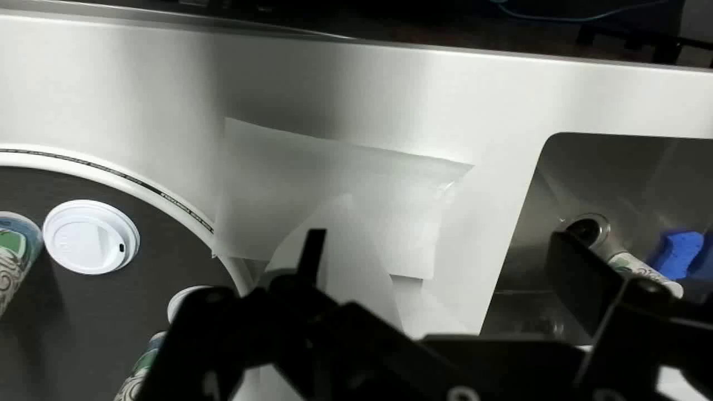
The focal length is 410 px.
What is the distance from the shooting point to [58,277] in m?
0.47

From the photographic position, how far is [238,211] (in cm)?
46.7

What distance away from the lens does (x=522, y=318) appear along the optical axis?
2.120 feet

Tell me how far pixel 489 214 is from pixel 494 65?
18.8cm

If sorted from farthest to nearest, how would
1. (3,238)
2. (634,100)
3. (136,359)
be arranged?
(136,359) → (634,100) → (3,238)

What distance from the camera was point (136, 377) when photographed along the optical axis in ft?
1.55

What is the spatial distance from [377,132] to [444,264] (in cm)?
21.8

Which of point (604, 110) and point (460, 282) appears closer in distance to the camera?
point (604, 110)

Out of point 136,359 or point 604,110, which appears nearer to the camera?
point 604,110

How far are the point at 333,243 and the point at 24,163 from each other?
0.32 m

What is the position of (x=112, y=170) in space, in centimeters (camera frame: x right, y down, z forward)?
(-25.4, -3.3, 42.1)

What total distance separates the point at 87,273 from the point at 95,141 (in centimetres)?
14.7

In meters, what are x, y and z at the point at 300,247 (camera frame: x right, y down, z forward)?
(-0.069, 0.052, 0.470)

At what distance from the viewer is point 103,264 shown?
0.45 meters

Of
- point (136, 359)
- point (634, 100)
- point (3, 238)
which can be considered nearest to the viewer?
point (3, 238)

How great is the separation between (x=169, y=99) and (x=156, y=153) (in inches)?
2.43

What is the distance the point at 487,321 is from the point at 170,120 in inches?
20.69

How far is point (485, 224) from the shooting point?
1.747 ft

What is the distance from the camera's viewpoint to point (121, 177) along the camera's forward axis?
41.7 centimetres

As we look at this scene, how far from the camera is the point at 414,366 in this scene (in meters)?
0.08

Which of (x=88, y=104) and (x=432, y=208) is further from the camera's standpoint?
(x=432, y=208)

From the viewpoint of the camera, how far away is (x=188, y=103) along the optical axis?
1.339 feet

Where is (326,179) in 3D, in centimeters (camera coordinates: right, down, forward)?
(-3.8, -2.7, 46.6)
